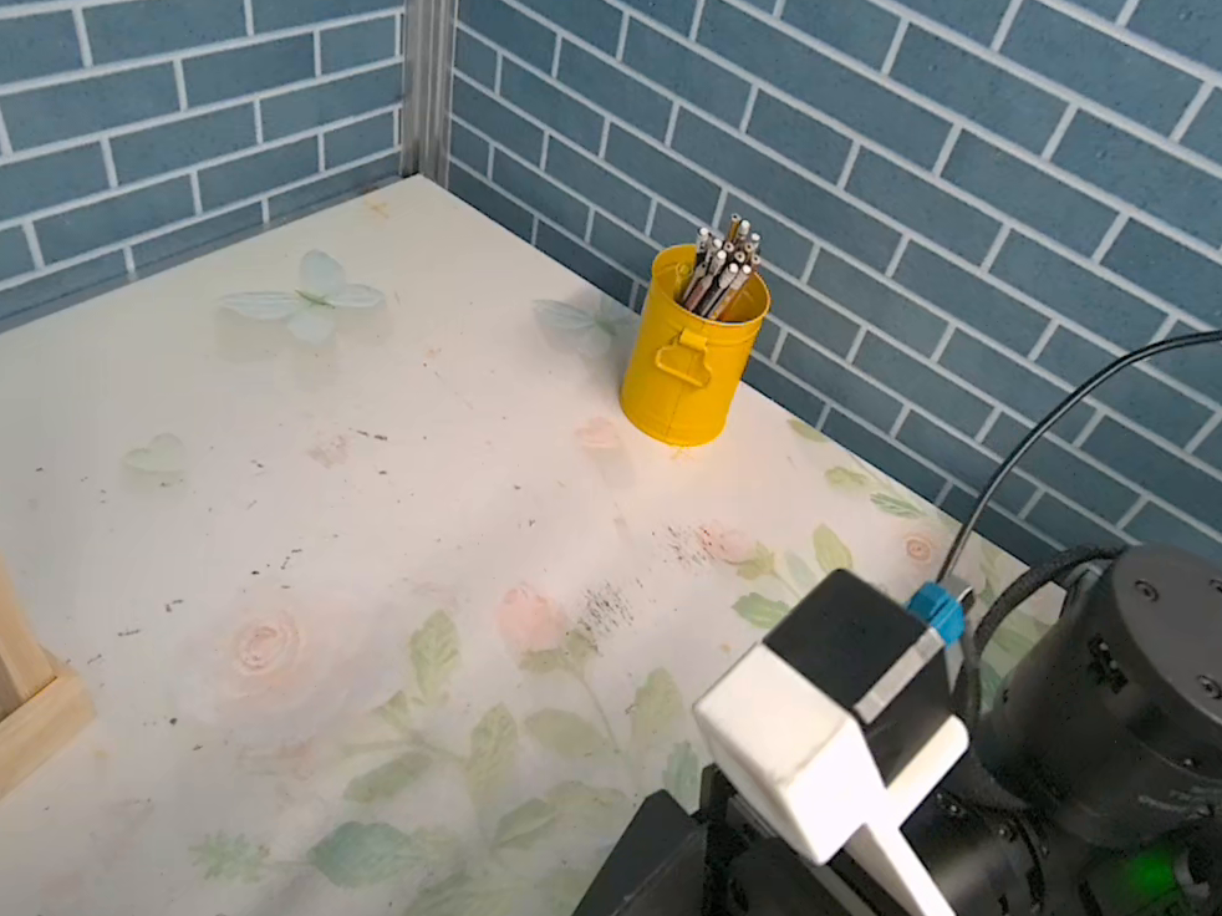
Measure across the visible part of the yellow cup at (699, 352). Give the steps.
True size ≈ 8.2 cm
Edge pixels: (640, 329), (743, 369)
Size in pixels = √((743 - 640)² + (369 - 329)²) = 110 px
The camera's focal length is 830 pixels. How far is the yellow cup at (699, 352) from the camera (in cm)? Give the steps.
Distance = focal length × true size / size in pixels = 830 × 8.2 / 110 = 61.9 cm
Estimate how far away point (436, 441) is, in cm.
60.0
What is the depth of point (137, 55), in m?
0.581
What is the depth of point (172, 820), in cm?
40.0
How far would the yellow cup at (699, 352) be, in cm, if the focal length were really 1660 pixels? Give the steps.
Distance = focal length × true size / size in pixels = 1660 × 8.2 / 110 = 123.7 cm
